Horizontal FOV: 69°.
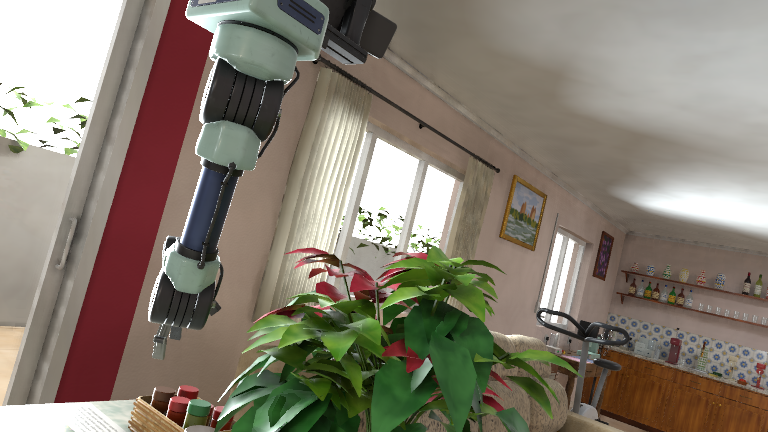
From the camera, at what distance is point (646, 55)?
2713 mm

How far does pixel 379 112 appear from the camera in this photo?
11.643 feet

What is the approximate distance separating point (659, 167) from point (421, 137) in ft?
6.853

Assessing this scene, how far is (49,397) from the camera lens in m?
2.234

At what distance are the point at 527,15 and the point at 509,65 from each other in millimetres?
641

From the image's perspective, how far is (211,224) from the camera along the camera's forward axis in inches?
35.73

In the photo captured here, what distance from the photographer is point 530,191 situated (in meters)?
5.423

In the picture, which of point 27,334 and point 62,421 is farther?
point 27,334

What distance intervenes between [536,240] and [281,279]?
340.6cm

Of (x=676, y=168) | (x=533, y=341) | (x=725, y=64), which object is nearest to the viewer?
(x=725, y=64)

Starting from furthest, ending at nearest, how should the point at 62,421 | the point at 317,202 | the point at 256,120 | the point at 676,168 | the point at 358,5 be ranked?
1. the point at 676,168
2. the point at 317,202
3. the point at 62,421
4. the point at 358,5
5. the point at 256,120

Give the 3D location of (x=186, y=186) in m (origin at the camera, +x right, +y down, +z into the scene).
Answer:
(-0.917, -0.137, 2.578)

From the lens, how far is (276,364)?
7.066 feet

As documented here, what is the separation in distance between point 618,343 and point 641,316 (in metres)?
4.434

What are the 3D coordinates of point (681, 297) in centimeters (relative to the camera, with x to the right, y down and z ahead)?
(400.3, 109.7, 747.1)

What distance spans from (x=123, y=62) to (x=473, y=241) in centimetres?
298.2

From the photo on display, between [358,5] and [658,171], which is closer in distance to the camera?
[358,5]

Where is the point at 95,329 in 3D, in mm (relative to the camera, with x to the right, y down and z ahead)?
(-1220, 480, 2349)

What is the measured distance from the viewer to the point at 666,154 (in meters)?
4.166

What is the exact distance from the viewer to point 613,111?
3565 millimetres

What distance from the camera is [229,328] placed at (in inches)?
113.68

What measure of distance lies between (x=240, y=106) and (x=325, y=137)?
7.332 ft

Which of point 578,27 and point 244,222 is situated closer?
point 578,27
